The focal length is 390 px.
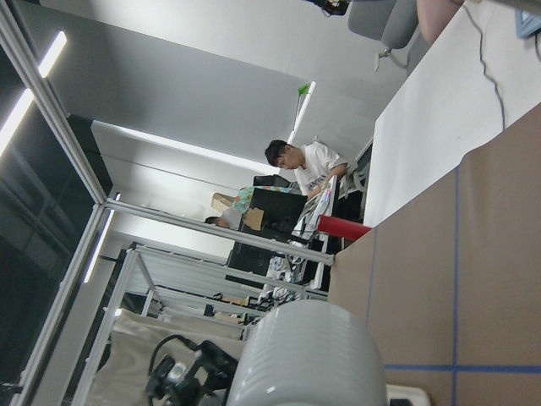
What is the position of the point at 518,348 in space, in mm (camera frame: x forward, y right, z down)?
(525, 334, 199)

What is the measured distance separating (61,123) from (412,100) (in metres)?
1.140

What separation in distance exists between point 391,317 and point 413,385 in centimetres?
17.7

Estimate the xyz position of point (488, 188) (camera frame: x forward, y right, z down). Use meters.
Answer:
(0.684, 0.379, -0.024)

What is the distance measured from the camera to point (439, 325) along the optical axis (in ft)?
2.325

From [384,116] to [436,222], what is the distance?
2.951 feet

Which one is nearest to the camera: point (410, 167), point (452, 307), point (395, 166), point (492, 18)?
point (452, 307)

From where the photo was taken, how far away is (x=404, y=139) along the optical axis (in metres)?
1.339

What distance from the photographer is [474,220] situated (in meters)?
0.695

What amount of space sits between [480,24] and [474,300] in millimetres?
794

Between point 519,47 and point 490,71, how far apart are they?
9.7 centimetres

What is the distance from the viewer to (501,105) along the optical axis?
2.826ft

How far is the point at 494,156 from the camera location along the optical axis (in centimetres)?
69.0

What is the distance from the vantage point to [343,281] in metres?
1.265

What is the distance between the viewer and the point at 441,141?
1.079 meters

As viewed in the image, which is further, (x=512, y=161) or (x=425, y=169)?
(x=425, y=169)

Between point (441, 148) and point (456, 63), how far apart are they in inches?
10.40

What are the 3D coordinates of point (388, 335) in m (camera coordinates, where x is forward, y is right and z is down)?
(0.882, 0.264, 0.301)

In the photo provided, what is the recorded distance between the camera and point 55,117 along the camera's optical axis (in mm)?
1131

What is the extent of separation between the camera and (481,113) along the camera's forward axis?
93.8cm

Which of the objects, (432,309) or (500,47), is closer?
(432,309)

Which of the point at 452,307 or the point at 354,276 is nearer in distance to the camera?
the point at 452,307

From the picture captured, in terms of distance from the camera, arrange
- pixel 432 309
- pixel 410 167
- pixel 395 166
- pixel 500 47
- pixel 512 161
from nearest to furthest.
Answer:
pixel 512 161, pixel 432 309, pixel 500 47, pixel 410 167, pixel 395 166
